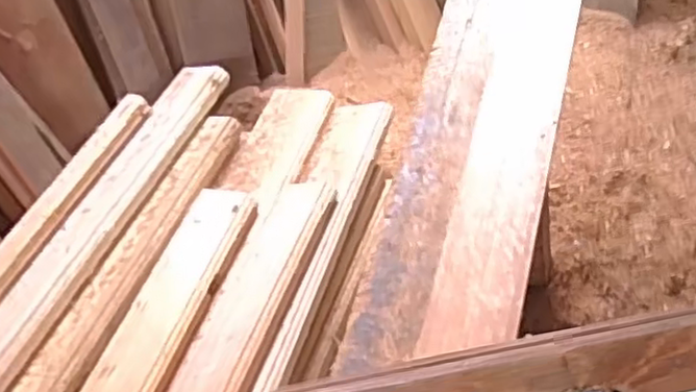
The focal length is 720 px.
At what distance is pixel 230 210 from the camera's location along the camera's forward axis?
105.3cm

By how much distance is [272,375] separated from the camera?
901 millimetres

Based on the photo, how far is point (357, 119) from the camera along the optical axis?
46.85 inches

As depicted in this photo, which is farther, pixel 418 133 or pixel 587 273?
pixel 587 273

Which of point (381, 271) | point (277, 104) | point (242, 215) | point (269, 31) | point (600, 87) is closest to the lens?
point (381, 271)

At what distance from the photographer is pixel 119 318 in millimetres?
968

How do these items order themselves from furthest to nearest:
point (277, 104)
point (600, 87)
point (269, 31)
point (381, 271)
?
1. point (600, 87)
2. point (269, 31)
3. point (277, 104)
4. point (381, 271)

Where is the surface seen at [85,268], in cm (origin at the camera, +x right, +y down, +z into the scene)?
(-32.8, 9.4, 100.9)

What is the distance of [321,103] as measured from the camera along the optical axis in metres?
1.211

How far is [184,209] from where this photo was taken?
3.504ft

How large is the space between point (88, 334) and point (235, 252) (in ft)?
0.650

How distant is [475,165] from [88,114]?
2.005 ft

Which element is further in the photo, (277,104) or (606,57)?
(606,57)

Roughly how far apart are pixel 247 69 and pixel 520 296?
2.349 feet

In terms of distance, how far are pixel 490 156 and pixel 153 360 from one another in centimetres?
47.1

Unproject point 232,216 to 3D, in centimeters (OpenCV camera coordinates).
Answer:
(-15.3, 2.9, 104.6)

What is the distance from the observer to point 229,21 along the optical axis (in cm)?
126.1

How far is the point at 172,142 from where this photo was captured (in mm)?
1123

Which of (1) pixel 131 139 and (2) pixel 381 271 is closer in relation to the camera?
(2) pixel 381 271

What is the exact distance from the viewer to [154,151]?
1.111 metres

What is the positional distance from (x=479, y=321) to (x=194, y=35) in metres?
0.745

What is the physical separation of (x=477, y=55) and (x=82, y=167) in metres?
0.562

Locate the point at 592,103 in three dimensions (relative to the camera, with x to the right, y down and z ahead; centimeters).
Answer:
(52.3, -19.9, 148.5)
